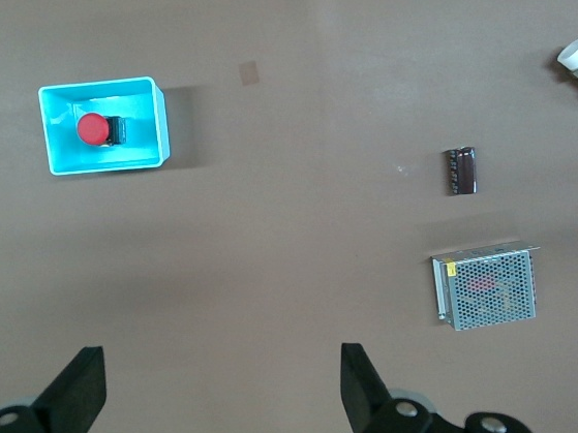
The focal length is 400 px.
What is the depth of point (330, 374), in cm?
60.0
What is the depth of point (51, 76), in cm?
55.0
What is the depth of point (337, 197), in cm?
56.2
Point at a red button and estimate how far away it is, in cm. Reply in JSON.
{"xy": [92, 125], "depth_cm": 47.9}
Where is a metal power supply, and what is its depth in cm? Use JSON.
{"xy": [485, 285], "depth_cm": 54.0}
